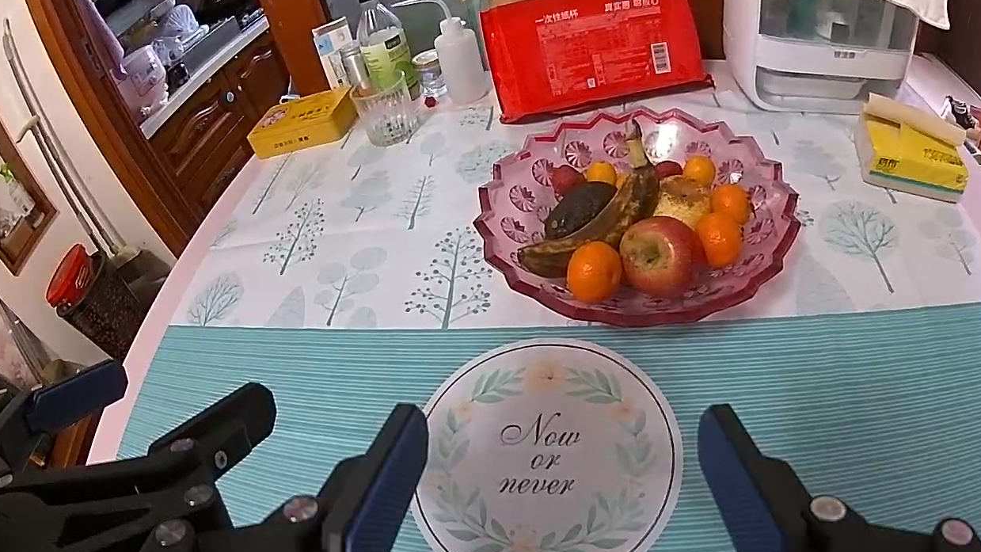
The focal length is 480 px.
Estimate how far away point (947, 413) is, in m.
0.300
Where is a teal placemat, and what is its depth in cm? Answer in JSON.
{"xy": [923, 415], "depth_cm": 30.5}
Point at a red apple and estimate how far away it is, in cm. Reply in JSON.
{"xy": [663, 254], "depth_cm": 35.8}
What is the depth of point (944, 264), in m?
0.392
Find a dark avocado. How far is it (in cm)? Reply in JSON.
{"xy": [584, 200], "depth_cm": 42.5}
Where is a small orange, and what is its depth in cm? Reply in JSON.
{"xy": [593, 276], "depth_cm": 36.2}
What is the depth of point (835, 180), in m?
0.487
